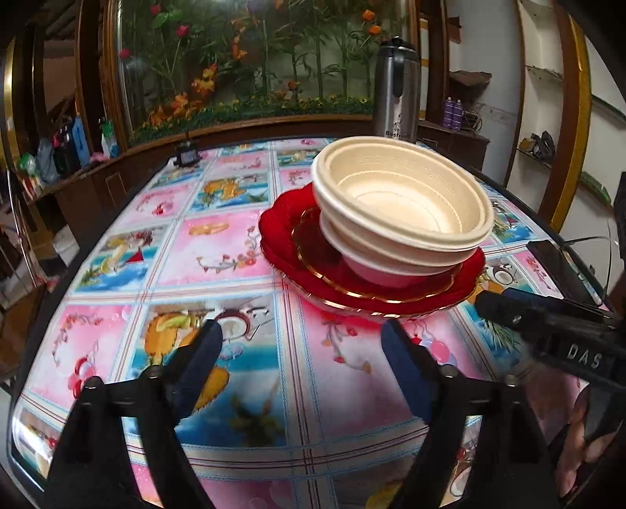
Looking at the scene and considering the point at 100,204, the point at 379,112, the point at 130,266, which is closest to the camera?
the point at 130,266

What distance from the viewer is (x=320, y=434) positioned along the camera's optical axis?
0.12 meters

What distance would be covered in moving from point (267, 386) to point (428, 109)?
1869 mm

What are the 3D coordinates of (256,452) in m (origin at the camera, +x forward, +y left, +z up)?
(0.106, 0.026, -0.115)

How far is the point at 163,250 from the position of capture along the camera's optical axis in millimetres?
264

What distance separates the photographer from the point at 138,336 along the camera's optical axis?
171mm

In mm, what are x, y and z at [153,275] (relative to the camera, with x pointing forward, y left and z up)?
(232, 163, -21)

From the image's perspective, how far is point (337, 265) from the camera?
0.649ft

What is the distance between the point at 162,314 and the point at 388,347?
0.625ft

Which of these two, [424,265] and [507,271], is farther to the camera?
[507,271]

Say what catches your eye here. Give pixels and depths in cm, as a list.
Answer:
- steel thermos [396, 90]: 42.4 cm
- tablecloth [219, 251]: 25.8 cm

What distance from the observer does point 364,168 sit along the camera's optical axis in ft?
0.71

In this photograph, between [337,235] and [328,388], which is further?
[337,235]

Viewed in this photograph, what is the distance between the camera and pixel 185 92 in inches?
39.08

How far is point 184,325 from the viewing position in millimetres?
182

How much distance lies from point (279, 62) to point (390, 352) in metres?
1.46

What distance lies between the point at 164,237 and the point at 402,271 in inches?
11.35

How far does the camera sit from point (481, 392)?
56 mm
